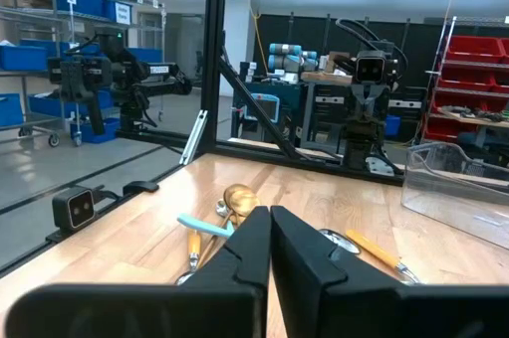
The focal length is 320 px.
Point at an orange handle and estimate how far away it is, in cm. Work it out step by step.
Pixel: (356, 236)
Endpoints: (346, 231), (397, 264)
Span in pixels = √((397 - 346)² + (264 - 231)²) = 61 px
Physical span ≈ 8.3 cm
Depth = focal length · physical span / span in pixels = 320 · 8.3 / 61 = 43.5 cm
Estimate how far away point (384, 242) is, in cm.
46.7
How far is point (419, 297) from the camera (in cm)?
3.4
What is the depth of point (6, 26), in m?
3.19
